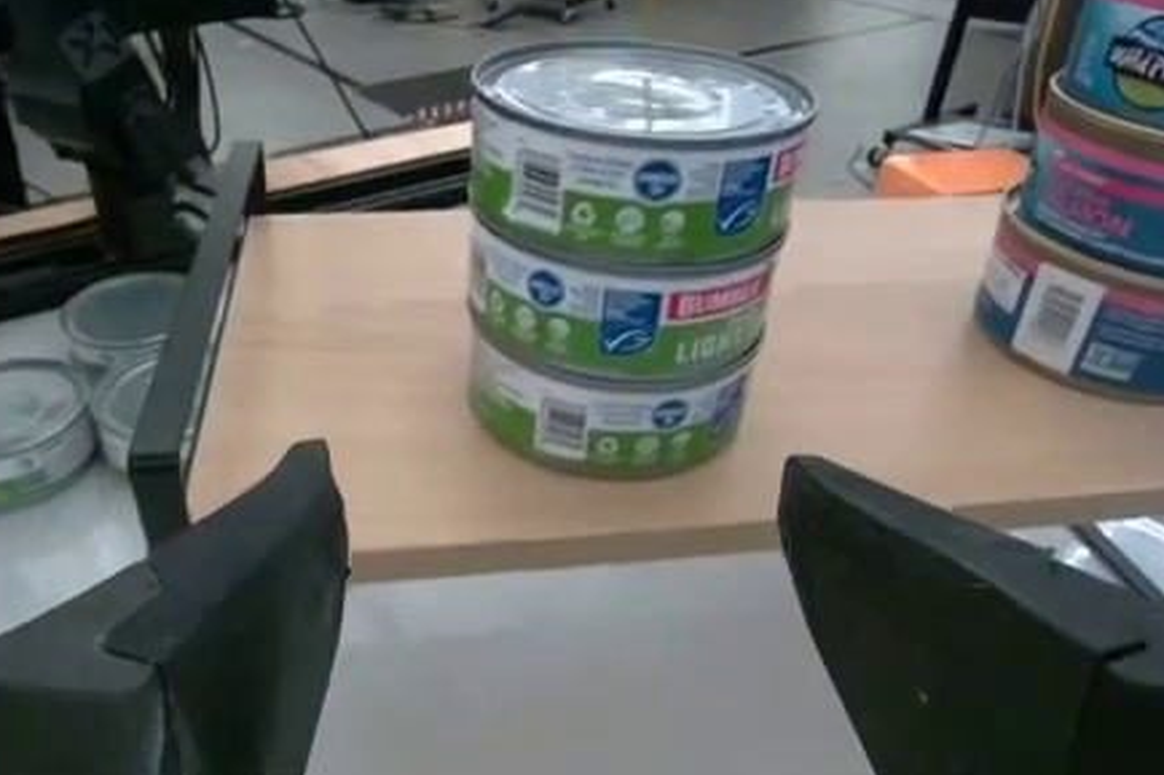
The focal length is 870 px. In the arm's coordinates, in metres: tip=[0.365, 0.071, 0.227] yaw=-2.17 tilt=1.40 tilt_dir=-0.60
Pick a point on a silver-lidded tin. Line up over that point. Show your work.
Silver-lidded tin: at (1, 427)
Where the gripper would land: below the picture
Offset right in the picture ≈ -0.259 m
Offset up in the picture ≈ 0.264 m
Picture right, in the arm's axes = (cos(yaw), sin(yaw)) = (cos(-2.17), sin(-2.17)) = (-0.564, -0.826)
Picture up, in the arm's axes = (-sin(yaw), cos(yaw)) = (0.826, -0.564)
Move = offset right × picture right + offset up × picture up = -0.259 × (-0.564, -0.826) + 0.264 × (0.826, -0.564) = (0.364, 0.065) m
Target = tip + move = (0.365, 0.071) + (0.364, 0.065) = (0.729, 0.136) m
Length of the move = √(0.364² + 0.065²) = 0.370 m
Already lined up (within 0.02 m)? 0.370 ≥ 0.02, so no
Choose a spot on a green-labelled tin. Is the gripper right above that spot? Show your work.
Green-labelled tin: at (626, 323)
Where the gripper would land: below the picture
Offset right in the picture ≈ 0.021 m
Offset up in the picture ≈ 0.097 m
Picture right, in the arm's axes = (cos(yaw), sin(yaw)) = (cos(-2.17), sin(-2.17)) = (-0.564, -0.826)
Picture up, in the arm's axes = (-sin(yaw), cos(yaw)) = (0.826, -0.564)
Move = offset right × picture right + offset up × picture up = 0.021 × (-0.564, -0.826) + 0.097 × (0.826, -0.564) = (0.068, -0.072) m
Target = tip + move = (0.365, 0.071) + (0.068, -0.072) = (0.433, -0.001) m
Length of the move = √(0.068² + (-0.072)²) = 0.099 m
Lined up (within 0.02 m)? 0.099 ≥ 0.02, so no
